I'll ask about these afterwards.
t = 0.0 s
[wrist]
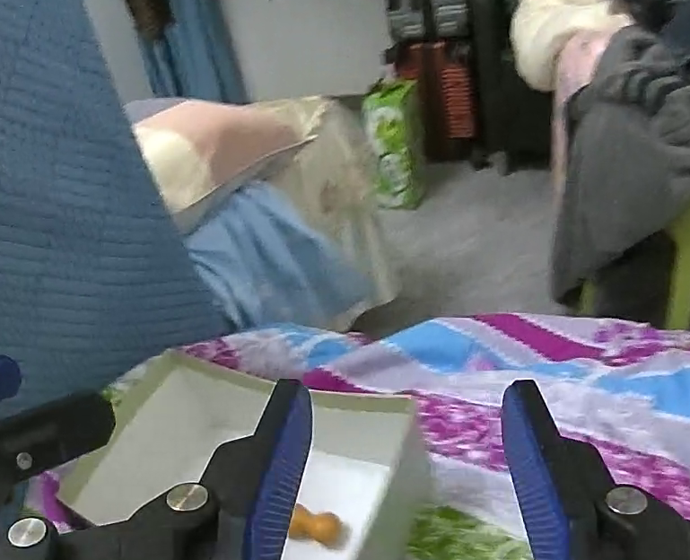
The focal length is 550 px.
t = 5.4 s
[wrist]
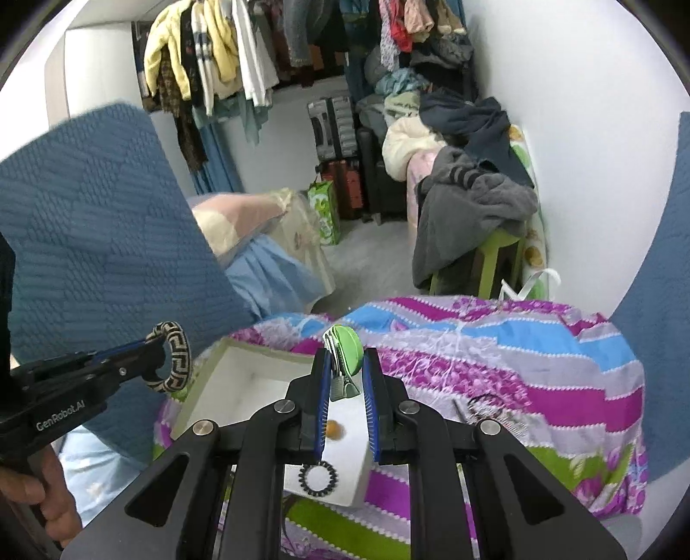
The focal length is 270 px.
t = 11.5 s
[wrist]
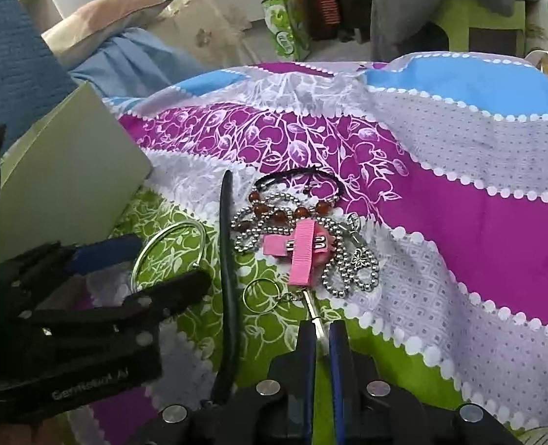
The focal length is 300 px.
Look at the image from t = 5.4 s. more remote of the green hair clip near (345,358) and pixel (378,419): the green hair clip near (345,358)
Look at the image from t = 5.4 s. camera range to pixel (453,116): 81.8 cm
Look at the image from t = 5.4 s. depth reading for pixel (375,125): 128.4 cm
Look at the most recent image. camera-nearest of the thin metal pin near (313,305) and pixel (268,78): the thin metal pin near (313,305)
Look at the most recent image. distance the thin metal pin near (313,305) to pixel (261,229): 5.8 cm
